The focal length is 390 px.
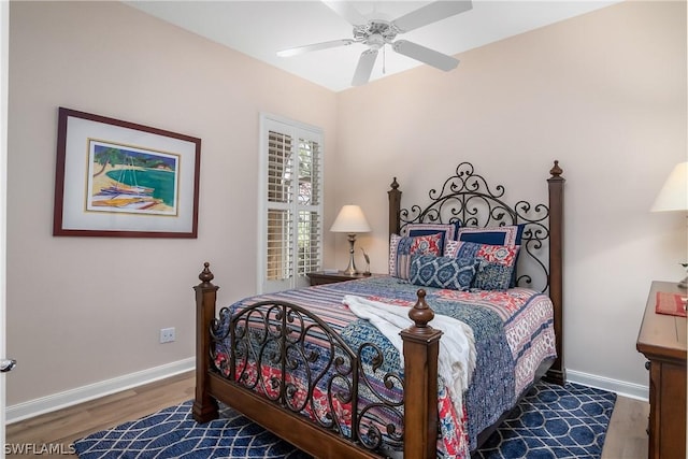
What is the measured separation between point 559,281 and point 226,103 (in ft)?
10.5

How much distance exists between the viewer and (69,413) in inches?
97.9

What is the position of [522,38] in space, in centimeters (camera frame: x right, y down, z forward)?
(152, -162, 328)

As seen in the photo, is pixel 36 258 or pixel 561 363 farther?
pixel 561 363

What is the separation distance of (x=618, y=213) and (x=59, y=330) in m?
3.97

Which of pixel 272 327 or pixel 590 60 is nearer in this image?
pixel 272 327

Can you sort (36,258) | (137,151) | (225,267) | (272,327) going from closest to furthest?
(272,327) → (36,258) → (137,151) → (225,267)

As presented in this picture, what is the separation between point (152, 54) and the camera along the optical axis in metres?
3.04

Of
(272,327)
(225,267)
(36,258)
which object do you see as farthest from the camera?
(225,267)

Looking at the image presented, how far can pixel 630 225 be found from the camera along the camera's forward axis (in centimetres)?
274

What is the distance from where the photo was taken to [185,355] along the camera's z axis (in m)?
3.29

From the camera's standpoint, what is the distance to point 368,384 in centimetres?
156

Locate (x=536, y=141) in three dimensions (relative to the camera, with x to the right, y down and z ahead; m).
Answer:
(1.59, -0.73, 3.19)

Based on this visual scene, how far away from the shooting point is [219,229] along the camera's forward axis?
3.52m

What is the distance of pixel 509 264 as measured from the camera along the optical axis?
112 inches

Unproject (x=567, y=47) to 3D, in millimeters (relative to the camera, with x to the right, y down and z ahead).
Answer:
(1761, -1435, 3053)

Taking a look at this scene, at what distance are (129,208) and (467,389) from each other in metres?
2.63

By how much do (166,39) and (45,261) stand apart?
1919 mm

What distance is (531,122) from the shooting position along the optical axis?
3221 mm

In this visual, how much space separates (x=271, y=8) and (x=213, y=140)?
1.20 metres

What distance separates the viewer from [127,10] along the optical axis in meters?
2.91

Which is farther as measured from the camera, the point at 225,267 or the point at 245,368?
the point at 225,267

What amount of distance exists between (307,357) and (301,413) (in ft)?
0.88
